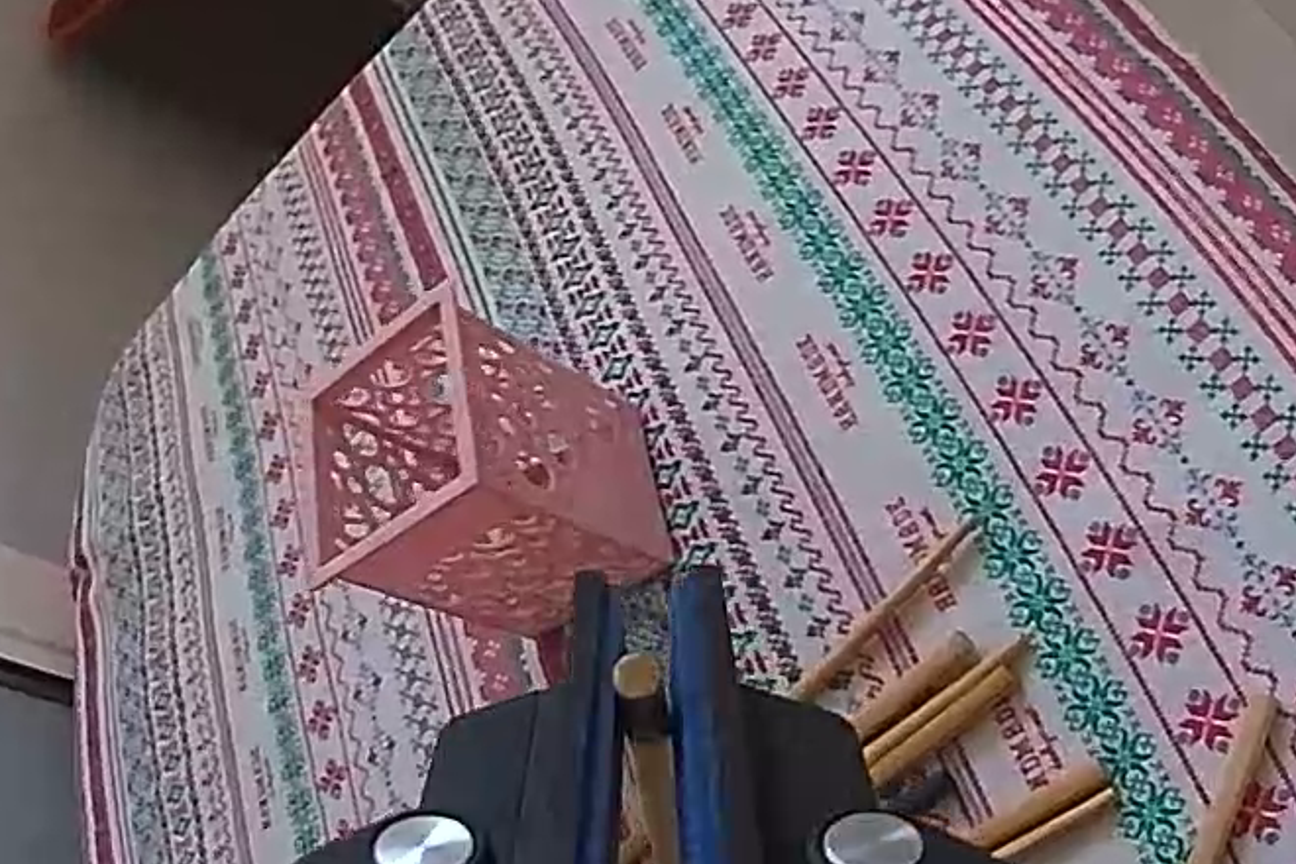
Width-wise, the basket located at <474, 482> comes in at 12.2 centimeters.
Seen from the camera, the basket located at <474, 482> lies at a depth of 33.7 centimeters.
